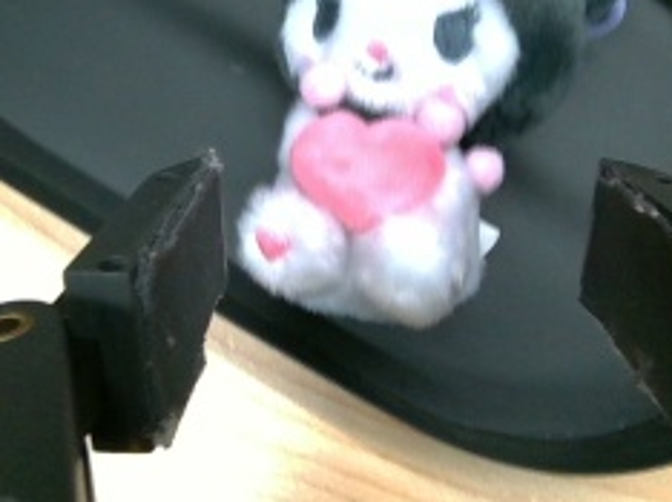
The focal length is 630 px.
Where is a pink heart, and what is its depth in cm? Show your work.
Position in the image: (366, 167)
Opposite edges: (306, 193), (426, 133)
Size in pixels = √((426 − 306)² + (193 − 133)²) = 134 px
True size ≈ 2.8 cm
Depth = focal length × true size / size in pixels = 630 × 2.8 / 134 = 13.2 cm
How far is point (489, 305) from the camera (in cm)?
17.2
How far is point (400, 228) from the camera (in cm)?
12.1
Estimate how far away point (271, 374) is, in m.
0.17
